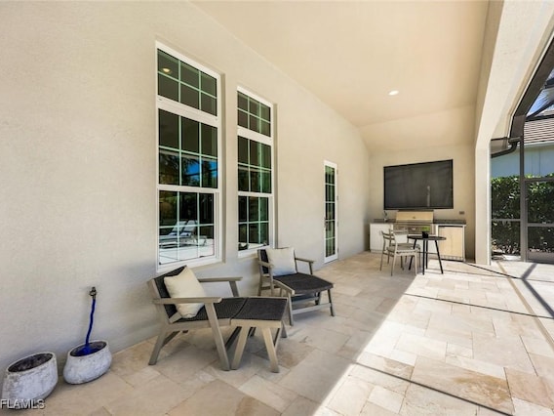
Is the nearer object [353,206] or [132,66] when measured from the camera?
[132,66]

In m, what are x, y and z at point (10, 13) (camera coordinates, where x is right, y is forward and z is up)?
(-1.84, 1.88, 1.35)

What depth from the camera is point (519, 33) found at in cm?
213

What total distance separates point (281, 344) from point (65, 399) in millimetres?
1598

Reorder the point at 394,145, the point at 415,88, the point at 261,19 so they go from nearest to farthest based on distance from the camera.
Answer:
the point at 261,19, the point at 415,88, the point at 394,145

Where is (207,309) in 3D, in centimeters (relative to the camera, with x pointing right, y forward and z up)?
(-55, 208, -81)

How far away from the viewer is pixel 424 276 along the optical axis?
15.3ft

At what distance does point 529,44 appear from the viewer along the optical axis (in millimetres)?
2431

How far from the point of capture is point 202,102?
3252mm

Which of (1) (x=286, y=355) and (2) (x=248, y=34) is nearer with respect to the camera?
(1) (x=286, y=355)

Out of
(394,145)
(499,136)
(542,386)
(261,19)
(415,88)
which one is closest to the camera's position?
(542,386)

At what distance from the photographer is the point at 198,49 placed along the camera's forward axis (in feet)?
10.1

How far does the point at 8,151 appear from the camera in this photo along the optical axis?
186 cm

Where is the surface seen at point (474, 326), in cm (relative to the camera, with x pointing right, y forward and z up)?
(217, 269, -130)

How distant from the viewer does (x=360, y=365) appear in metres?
2.06

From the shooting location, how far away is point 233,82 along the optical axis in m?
3.53

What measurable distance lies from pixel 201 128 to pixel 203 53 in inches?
34.8

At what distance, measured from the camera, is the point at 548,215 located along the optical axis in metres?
5.57

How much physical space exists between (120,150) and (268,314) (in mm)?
1977

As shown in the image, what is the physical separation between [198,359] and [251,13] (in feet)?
12.0

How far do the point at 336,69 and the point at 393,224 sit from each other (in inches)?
182

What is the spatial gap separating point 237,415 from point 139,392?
77 centimetres
